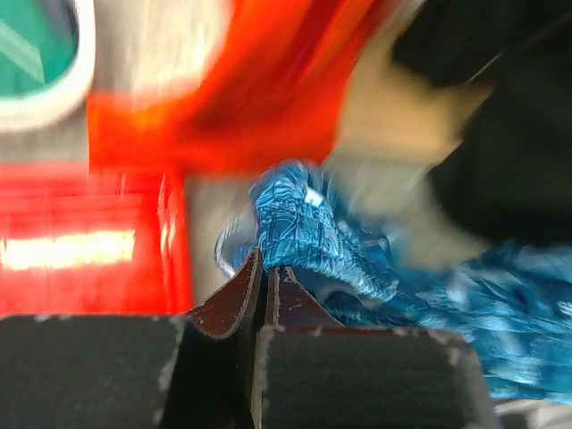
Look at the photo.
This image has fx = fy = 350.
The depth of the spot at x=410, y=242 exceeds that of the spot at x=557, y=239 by 13 cm.
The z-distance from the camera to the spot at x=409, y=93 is 55 cm.
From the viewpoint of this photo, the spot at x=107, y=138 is 37 cm away.
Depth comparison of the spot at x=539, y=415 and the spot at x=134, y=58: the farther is the spot at x=539, y=415.
